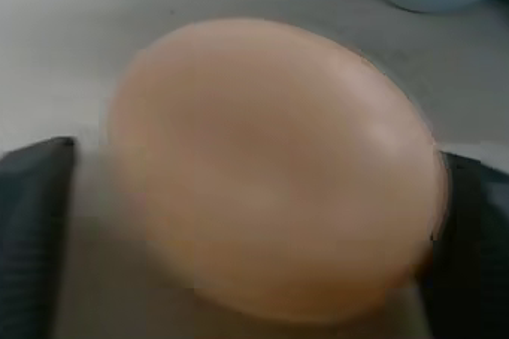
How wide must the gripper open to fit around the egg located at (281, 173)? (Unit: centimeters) approximately 4.7 cm
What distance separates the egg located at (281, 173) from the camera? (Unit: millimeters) approximately 71 mm
